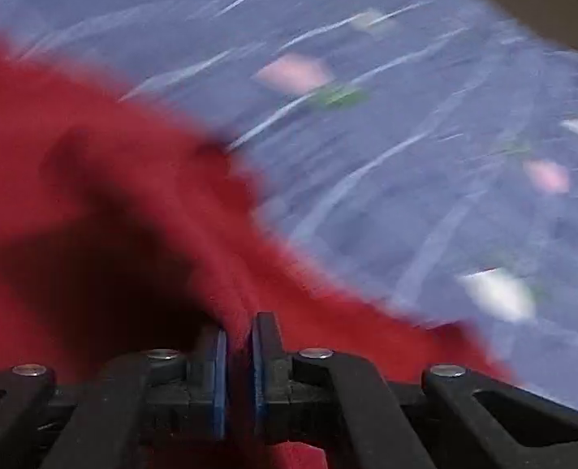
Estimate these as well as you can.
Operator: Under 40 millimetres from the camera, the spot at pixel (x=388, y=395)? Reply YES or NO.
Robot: NO.
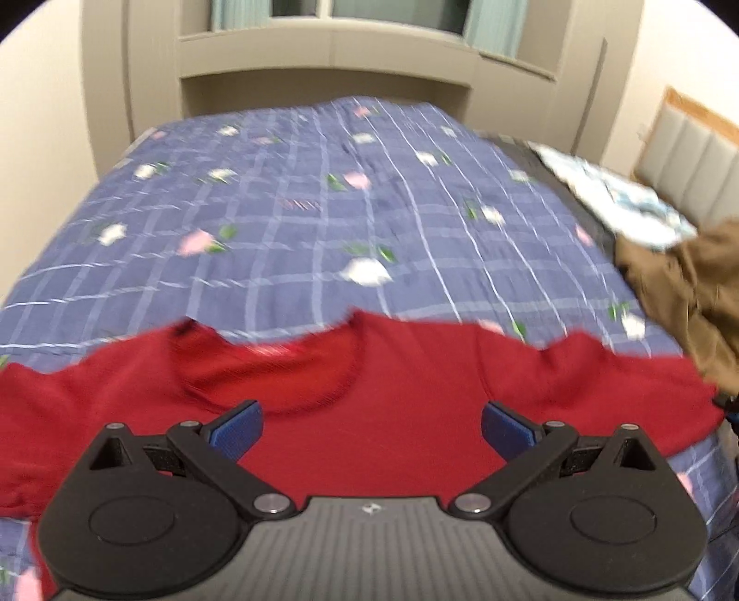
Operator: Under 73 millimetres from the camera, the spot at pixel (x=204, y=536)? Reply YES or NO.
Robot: YES.
